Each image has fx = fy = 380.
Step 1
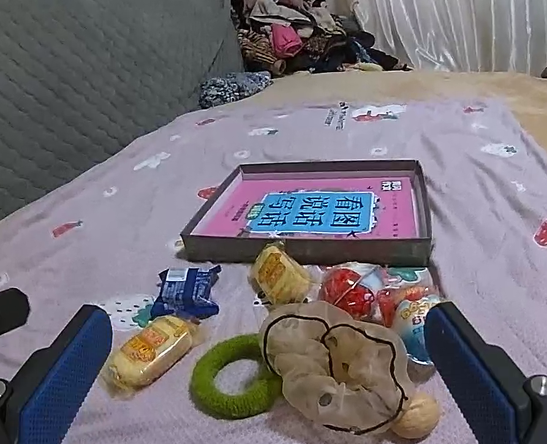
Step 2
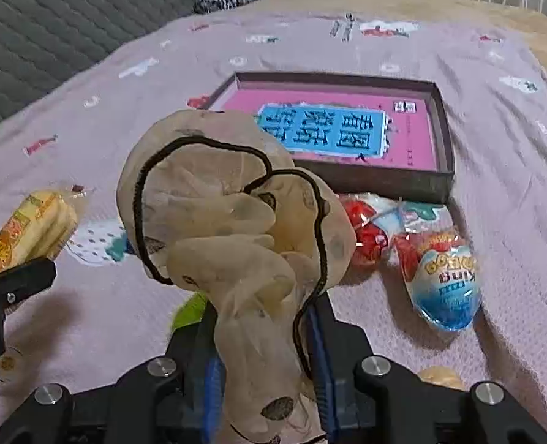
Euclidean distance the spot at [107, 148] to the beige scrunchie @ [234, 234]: 0.431 m.
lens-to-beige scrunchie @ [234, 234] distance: 0.099 m.
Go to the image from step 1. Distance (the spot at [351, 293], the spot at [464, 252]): 0.179 m.
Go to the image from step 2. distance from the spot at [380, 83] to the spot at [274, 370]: 0.497 m.
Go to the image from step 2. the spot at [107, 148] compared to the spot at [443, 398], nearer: The spot at [443, 398].
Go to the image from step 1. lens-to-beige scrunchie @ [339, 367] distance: 0.249 m.
